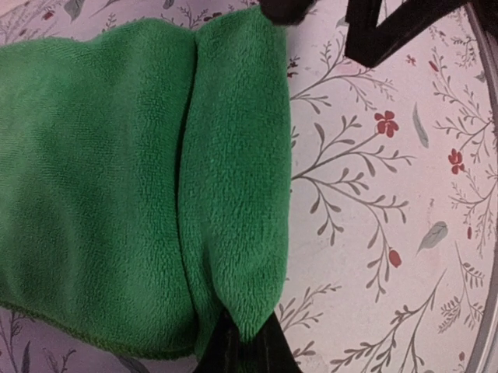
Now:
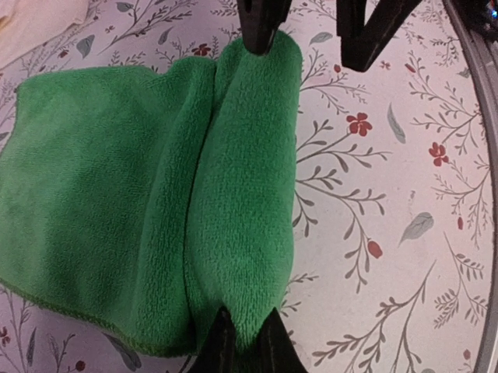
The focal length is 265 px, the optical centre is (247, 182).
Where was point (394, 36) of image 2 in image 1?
[420, 33]
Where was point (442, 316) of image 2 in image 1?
[445, 322]
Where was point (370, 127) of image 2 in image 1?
[397, 128]
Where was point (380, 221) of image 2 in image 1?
[401, 229]
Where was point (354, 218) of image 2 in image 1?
[378, 226]
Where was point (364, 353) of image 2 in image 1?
[377, 358]
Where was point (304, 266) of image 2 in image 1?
[328, 276]
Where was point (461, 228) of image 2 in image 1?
[469, 238]
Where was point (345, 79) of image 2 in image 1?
[373, 71]
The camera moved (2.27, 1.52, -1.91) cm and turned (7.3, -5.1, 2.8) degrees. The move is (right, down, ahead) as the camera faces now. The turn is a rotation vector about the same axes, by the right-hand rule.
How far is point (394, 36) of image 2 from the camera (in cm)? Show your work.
In image 1: (420, 33)
Lens distortion: too large to triangulate
Estimated depth ≈ 19.0 cm
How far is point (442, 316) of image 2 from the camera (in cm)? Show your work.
In image 1: (445, 322)
Lens distortion: too large to triangulate
Estimated depth ≈ 11.3 cm
